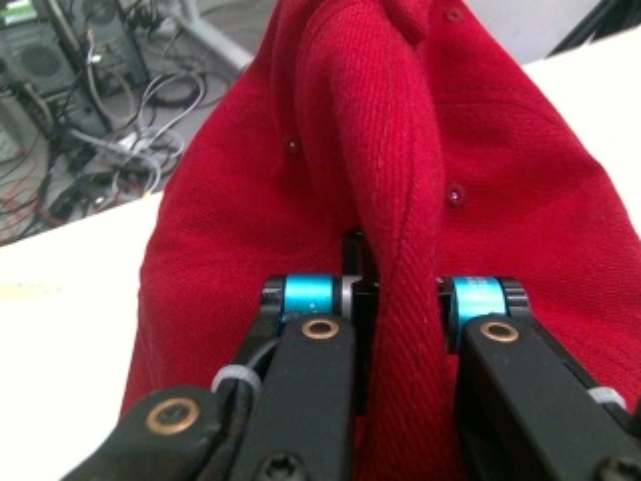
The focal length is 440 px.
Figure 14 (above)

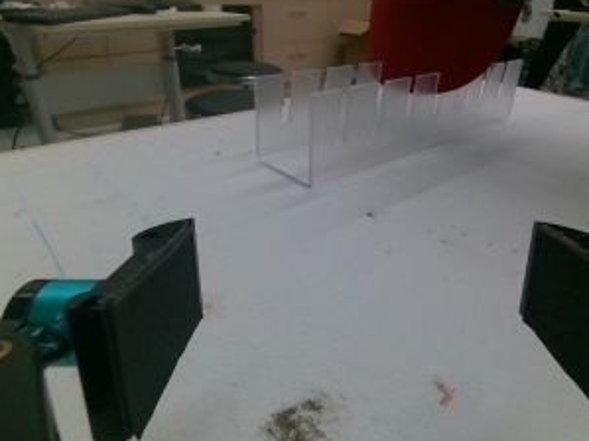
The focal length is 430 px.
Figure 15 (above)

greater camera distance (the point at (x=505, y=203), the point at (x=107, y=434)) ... the point at (x=505, y=203)
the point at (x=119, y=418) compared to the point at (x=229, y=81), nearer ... the point at (x=119, y=418)
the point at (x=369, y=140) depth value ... 33.5 cm
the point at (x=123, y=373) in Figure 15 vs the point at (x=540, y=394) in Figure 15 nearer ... the point at (x=123, y=373) in Figure 15
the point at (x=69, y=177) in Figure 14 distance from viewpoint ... 118.8 cm
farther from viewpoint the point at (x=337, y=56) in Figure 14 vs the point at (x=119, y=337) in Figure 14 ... the point at (x=119, y=337) in Figure 14
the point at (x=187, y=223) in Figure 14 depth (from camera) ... 14.4 cm
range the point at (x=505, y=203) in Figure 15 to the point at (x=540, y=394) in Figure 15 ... 16.9 cm
